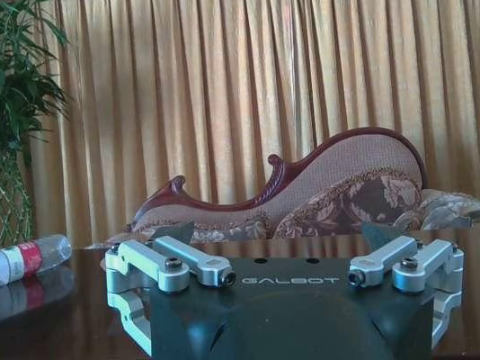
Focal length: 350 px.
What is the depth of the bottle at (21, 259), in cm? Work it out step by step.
Physical size ≈ 6.1 cm
Opposite edges: (17, 245), (26, 276)
Apparent size = √((26 − 17)² + (276 − 245)²) = 32 px
Depth = focal length × physical size / apparent size = 350 × 6.1 / 32 = 66.7 cm
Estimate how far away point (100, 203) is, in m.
2.638
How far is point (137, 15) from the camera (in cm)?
261.9
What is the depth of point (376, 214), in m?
1.628
